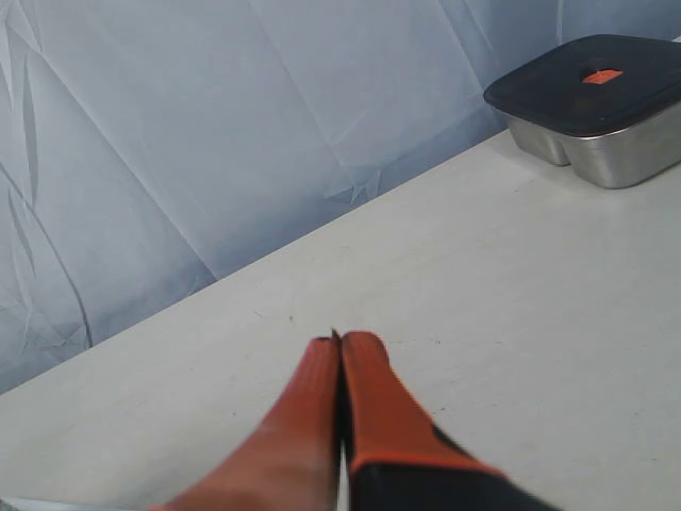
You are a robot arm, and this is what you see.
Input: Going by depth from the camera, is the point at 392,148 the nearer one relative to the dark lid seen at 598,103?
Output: no
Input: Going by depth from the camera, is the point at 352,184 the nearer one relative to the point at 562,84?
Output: no
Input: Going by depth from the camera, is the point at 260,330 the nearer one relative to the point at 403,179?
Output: yes
